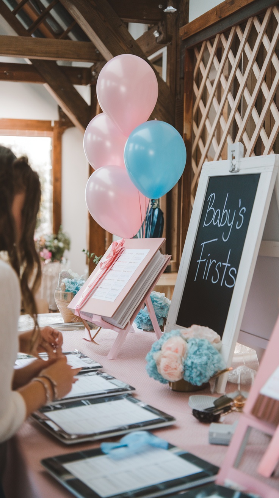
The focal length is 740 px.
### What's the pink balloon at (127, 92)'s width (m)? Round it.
0.3

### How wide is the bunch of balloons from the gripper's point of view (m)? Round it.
0.4

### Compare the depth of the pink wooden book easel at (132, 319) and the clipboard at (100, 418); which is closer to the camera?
clipboard

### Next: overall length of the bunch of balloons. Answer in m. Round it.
0.7

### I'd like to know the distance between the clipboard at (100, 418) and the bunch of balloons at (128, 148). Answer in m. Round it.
1.0

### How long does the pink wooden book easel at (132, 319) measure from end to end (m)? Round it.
0.4

